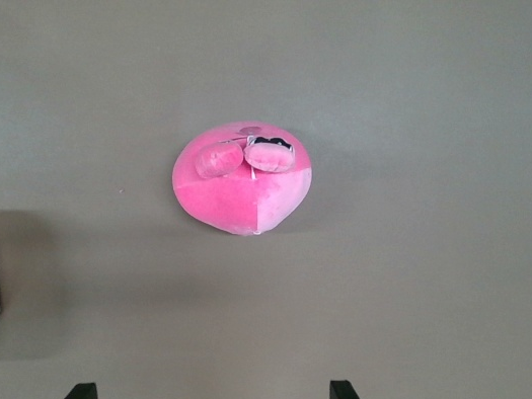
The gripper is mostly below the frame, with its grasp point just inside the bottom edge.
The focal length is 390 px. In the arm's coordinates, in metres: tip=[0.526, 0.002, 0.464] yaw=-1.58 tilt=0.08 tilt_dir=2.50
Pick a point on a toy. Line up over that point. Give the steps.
Toy: at (243, 172)
Spot straight below the gripper: (244, 229)
Offset right in the picture ~ 0.004 m
Offset up in the picture ~ 0.089 m
Picture right, in the arm's axes = (cos(yaw), sin(yaw)) = (cos(-1.58), sin(-1.58)) = (-0.009, -1.000)
Picture up, in the arm's axes = (-sin(yaw), cos(yaw)) = (1.000, -0.009)
Move = offset right * picture right + offset up * picture up = 0.004 * (-0.009, -1.000) + 0.089 * (1.000, -0.009) = (0.089, -0.005) m
Goal = tip + move = (0.526, 0.002) + (0.089, -0.005) = (0.615, -0.003) m
Length of the move = sqrt(0.089**2 + (-0.005)**2) = 0.089 m
Lined up already (within 0.02 m)? 0.089 >= 0.02, so no
